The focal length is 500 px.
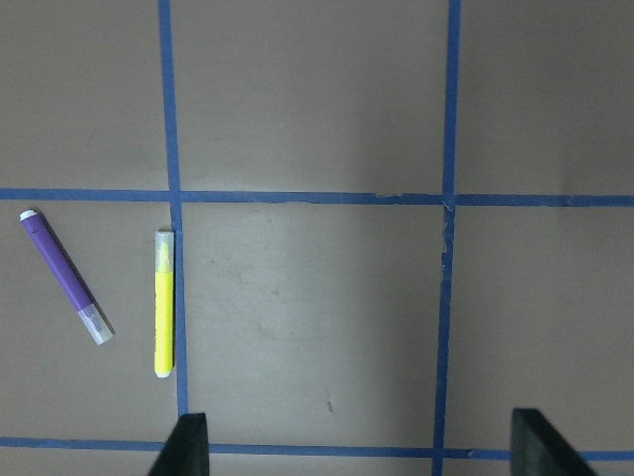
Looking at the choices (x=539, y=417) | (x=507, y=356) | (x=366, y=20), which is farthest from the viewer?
(x=507, y=356)

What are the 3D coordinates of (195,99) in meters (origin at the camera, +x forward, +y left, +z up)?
(0.423, 0.103, 0.118)

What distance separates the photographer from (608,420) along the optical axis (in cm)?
45.6

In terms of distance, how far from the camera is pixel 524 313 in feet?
1.453

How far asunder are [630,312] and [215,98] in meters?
0.410

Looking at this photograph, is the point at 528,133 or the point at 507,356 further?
the point at 507,356

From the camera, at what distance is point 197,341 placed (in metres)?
0.453

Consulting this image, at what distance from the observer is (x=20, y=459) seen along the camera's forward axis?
0.473 m

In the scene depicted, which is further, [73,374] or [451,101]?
[73,374]

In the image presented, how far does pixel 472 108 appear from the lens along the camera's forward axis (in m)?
0.419

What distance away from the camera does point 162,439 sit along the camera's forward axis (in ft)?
1.534

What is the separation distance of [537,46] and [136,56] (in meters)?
0.333

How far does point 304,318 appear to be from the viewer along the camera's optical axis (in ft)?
1.470

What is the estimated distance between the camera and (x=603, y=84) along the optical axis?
0.414 meters

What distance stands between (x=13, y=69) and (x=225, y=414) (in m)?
0.356

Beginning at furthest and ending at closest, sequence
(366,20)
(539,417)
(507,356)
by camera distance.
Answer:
(507,356)
(366,20)
(539,417)

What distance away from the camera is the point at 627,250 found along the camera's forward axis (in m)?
0.433

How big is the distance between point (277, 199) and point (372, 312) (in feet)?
0.430

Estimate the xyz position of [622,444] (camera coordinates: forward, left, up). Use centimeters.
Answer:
(45.9, -28.5, -19.2)

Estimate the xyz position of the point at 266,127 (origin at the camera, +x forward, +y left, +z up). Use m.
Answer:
(0.425, 0.043, 0.095)

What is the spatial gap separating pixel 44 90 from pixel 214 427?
1.099 ft

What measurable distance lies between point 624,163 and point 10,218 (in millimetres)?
537
